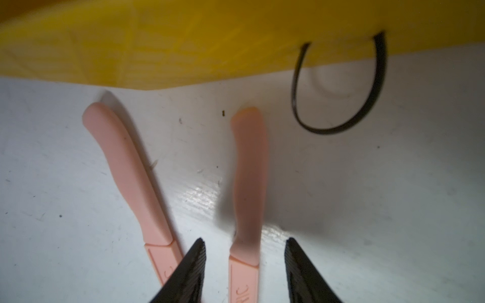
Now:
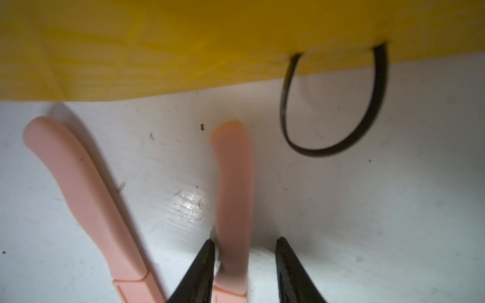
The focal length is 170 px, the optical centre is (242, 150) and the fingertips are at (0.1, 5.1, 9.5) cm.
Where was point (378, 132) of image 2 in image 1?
[386, 119]
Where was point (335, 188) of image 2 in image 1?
[343, 171]
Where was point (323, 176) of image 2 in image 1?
[332, 158]
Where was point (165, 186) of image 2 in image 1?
[190, 165]
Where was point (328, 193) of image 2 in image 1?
[337, 175]
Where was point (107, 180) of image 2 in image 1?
[143, 158]
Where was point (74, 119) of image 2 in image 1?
[119, 105]
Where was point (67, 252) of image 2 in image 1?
[109, 219]
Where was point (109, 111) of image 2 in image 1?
[147, 99]
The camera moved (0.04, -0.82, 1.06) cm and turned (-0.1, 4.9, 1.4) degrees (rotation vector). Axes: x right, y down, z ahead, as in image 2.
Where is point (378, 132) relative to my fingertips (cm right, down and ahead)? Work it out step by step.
Match in image 1: (386, 119)
Lens distortion: small
Corrected for the turn = (386, 119) rotated by (0.1, -4.9, -1.4) degrees = (362, 118)
Disparity in x = 362 - 378 = -16 px
Pixels from centre = 362 - 242 = 120 px
Depth = (focal length * move right - pixels from centre * move ahead) / disparity = (170 * 0.04 - 120 * 1.06) / (-16) = (6.8 - 127.2) / (-16) = -120.4 / (-16) = 7.5 cm
Right of the camera = (x - centre x) * depth / focal length = (378 - 242) * 7.5 / 170 = 6.0 cm
Down from the camera = (y - centre y) * depth / focal length = (132 - 150) * 7.5 / 170 = -0.8 cm
From the fingertips = (right, down, depth) - fingertips = (6.0, -0.8, 7.5) - (0.1, 5.1, 9.5) = (5.9, -5.9, -2.0) cm
Would the fingertips close on that exact spot? no
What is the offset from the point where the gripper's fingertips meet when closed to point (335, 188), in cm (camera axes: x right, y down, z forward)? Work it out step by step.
Match in image 1: (343, 171)
Lens distortion: small
Corrected for the turn = (343, 171) rotated by (0.1, -4.9, -1.4) degrees = (325, 168)
Disparity in y = 168 - 188 = -20 px
Pixels from centre = 168 - 150 = 18 px
Depth = (focal length * move down - pixels from centre * move ahead) / disparity = (170 * (-0.82) - 18 * 1.06) / (-20) = (-139.4 - 19.08) / (-20) = -158.48 / (-20) = 7.9 cm
Right of the camera = (x - centre x) * depth / focal length = (335 - 242) * 7.9 / 170 = 4.3 cm
Down from the camera = (y - centre y) * depth / focal length = (188 - 150) * 7.9 / 170 = 1.8 cm
From the fingertips = (right, down, depth) - fingertips = (4.3, 1.8, 7.9) - (0.1, 5.1, 9.5) = (4.2, -3.3, -1.6) cm
Would the fingertips close on that exact spot? no
